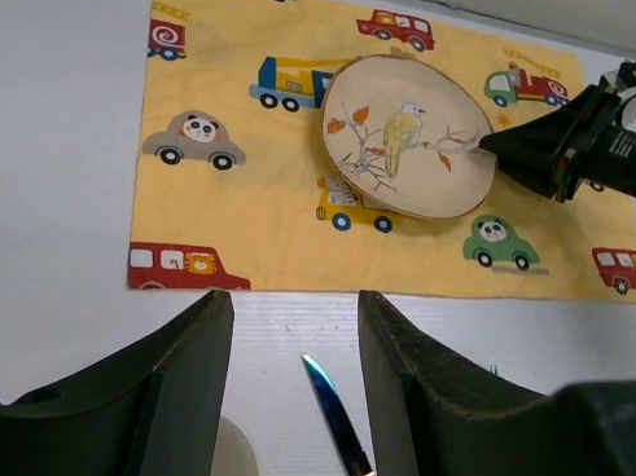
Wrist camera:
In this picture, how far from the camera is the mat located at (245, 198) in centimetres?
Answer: 45.4 centimetres.
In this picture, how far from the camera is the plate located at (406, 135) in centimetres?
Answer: 53.4 centimetres.
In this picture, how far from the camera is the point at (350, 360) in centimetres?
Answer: 42.1 centimetres.
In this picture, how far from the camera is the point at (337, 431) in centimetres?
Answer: 39.2 centimetres.
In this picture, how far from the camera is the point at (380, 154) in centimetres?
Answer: 51.3 centimetres.
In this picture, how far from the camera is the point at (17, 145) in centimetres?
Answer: 41.1 centimetres.
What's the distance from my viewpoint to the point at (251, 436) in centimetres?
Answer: It's about 37.4 centimetres away.
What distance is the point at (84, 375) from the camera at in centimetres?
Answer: It's 8.4 centimetres away.
